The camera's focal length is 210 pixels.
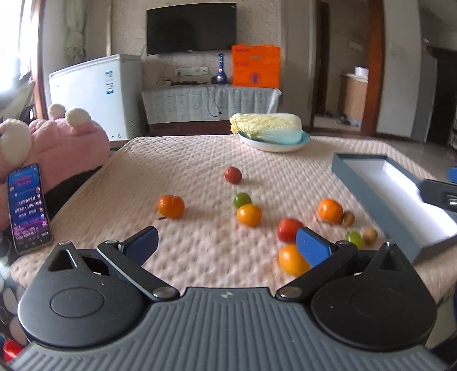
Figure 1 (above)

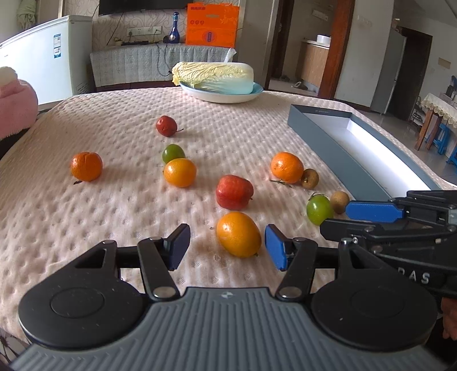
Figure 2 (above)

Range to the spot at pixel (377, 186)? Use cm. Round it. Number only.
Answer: 20
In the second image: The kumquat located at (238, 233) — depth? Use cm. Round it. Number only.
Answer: 16
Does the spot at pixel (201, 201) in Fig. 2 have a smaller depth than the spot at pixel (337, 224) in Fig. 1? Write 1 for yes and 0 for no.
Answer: 1
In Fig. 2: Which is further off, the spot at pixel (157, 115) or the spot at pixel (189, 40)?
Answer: spot at pixel (189, 40)
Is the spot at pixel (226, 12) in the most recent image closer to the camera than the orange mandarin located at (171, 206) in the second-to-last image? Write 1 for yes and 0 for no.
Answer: 0
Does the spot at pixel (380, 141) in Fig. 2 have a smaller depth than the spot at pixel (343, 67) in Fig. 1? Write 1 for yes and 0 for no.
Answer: 1
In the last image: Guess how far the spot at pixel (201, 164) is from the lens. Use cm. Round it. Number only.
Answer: 26
